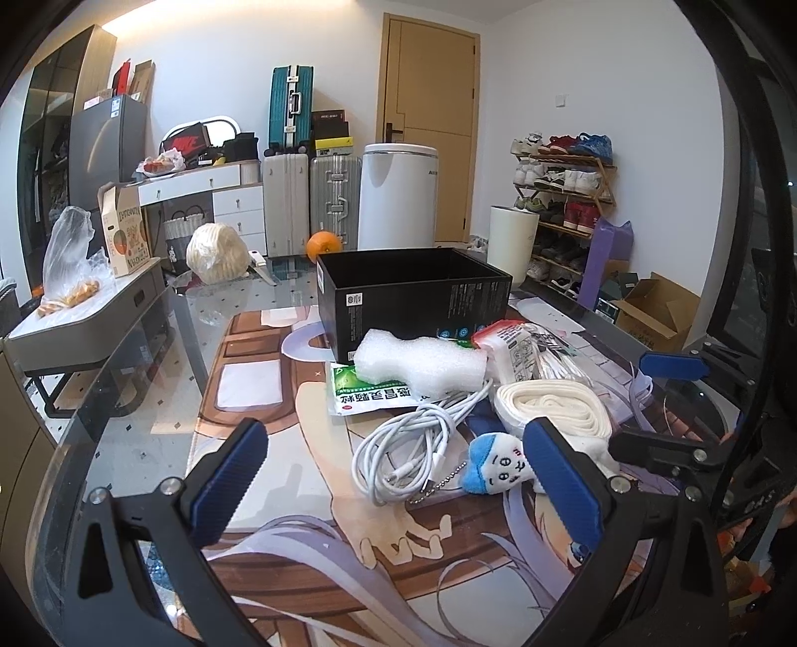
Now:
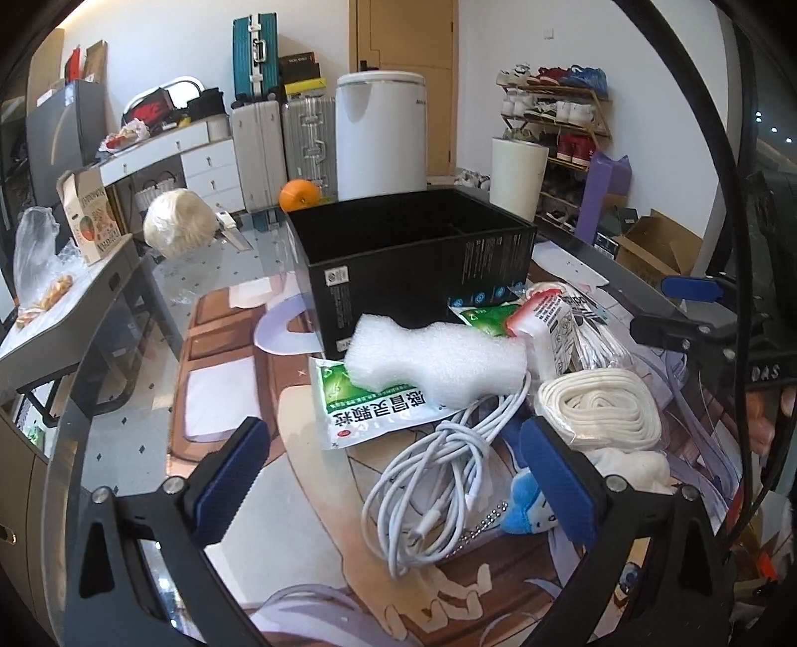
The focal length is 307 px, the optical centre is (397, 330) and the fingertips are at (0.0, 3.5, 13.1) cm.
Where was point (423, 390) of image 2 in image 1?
[409, 385]
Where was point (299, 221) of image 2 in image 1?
[328, 260]
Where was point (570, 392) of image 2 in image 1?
[525, 394]
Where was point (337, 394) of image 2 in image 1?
[345, 384]
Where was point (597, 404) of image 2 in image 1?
[548, 404]
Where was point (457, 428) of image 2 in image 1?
[431, 407]
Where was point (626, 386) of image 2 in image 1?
[578, 395]
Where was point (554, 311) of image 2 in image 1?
[514, 334]
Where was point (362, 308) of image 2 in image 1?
[370, 326]
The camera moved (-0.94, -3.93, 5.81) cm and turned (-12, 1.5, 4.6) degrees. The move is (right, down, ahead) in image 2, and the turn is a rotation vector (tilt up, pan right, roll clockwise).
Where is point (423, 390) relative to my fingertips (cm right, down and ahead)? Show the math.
Same point in image 1: (409, 385)
Lens distortion: small
With the camera's turn undone = (409, 385) rotated by (12, -1.5, -4.6) degrees = (403, 319)
Shift in y = 319 - 390 = -71 px
Pixels from centre = 319 - 330 = -11 px
Depth = (focal length × move down - pixels from centre × move ahead) / shift = (307 × (-3.93) - (-11) × 5.81) / (-71) = (-1206.51 - (-63.91)) / (-71) = -1142.6 / (-71) = 16.1 cm
Right of the camera = (x - centre x) × depth / focal length = (423 - 397) × 16.1 / 307 = 1.4 cm
Down from the camera = (y - centre y) × depth / focal length = (390 - 330) × 16.1 / 307 = 3.1 cm
Offset = (right, down, depth) - fingertips = (1.4, 3.1, 16.1) - (0.0, 3.5, 13.1) = (1.4, -0.4, 3.0) cm
Between the fingers? no
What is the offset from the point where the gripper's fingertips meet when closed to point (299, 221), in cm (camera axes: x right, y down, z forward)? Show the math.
Same point in image 1: (328, 260)
Lens distortion: too large to triangulate
Estimated depth ≈ 24.4 cm
Right of the camera ≈ -8.4 cm
Down from the camera ≈ -9.5 cm
Offset = (right, down, depth) - fingertips = (-8.4, -9.5, 24.4) - (0.0, 3.5, 13.1) = (-8.4, -13.0, 11.3) cm
Between the fingers? no
